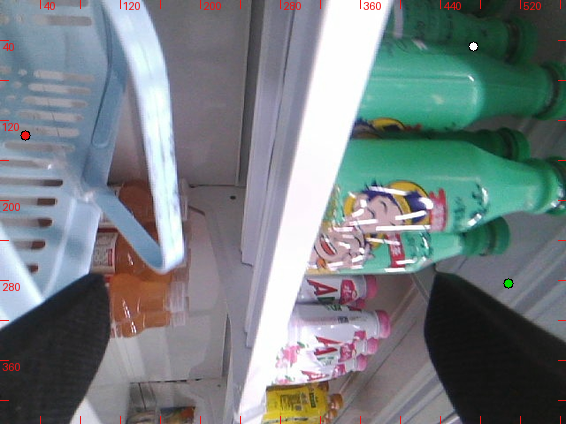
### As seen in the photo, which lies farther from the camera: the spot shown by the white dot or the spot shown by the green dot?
The spot shown by the green dot.

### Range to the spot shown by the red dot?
0.341 meters.

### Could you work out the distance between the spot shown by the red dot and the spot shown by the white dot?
0.337 meters.

